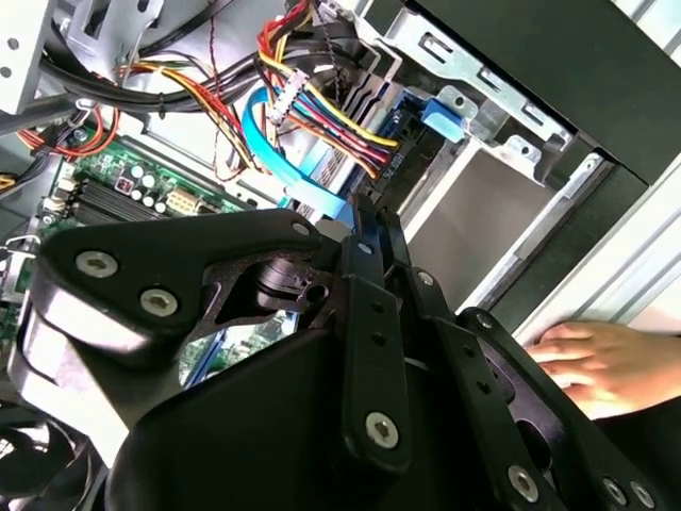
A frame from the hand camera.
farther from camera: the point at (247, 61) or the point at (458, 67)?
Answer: The point at (247, 61)
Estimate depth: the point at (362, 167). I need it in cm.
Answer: 18.0 cm
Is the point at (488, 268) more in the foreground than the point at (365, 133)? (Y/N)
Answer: N
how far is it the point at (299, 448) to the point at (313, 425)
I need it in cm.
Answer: 0.6 cm
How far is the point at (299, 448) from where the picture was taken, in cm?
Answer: 6.4 cm
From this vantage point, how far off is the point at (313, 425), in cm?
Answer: 6.9 cm
